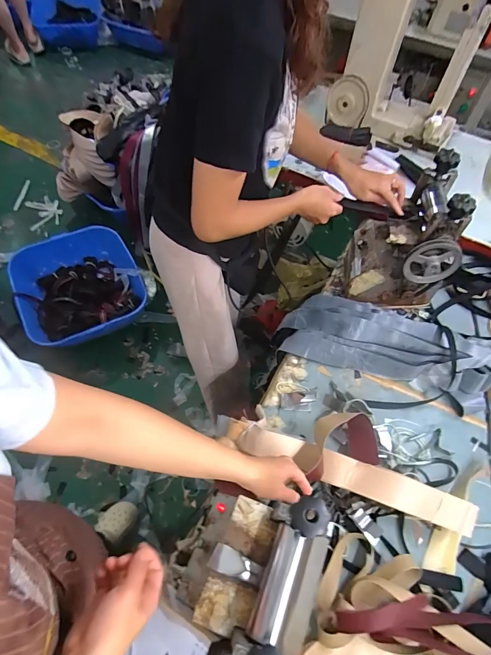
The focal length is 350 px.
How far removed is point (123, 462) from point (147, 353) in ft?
3.894

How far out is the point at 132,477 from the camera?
1.217 metres

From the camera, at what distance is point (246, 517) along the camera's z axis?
17.62 inches

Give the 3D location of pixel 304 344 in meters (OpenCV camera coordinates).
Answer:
(0.135, 0.049, 0.818)

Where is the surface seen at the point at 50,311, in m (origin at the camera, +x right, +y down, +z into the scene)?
(-0.821, -0.051, 1.476)

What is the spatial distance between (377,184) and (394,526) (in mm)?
666

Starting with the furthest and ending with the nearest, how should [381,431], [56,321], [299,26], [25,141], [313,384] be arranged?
[25,141] > [56,321] > [313,384] > [381,431] > [299,26]

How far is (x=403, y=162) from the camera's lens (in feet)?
3.661

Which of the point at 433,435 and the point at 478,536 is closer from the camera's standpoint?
the point at 478,536

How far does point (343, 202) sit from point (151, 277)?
115.4cm

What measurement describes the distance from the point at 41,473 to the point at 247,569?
1.082 metres

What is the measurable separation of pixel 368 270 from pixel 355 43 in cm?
63.2

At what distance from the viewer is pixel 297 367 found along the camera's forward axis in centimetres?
79.8

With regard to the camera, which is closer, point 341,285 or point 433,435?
point 433,435

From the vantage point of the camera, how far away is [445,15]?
4.757 ft

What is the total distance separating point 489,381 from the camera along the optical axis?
0.731 metres

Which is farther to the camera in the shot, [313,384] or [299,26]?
[313,384]

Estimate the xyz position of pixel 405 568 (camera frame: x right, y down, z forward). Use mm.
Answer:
(267, 403, 534)

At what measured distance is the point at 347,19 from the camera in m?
1.526

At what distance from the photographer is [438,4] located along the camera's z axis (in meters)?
1.443

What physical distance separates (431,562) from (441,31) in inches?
71.53

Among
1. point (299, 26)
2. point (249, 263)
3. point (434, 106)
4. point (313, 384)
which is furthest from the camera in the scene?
point (434, 106)

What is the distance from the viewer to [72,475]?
1201 mm
